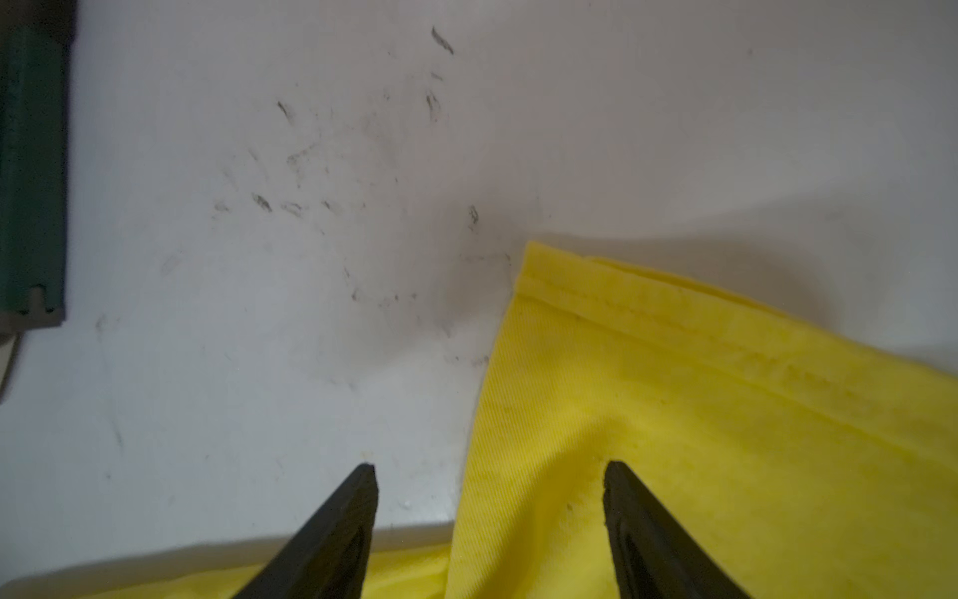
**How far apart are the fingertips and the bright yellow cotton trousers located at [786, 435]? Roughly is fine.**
11 centimetres

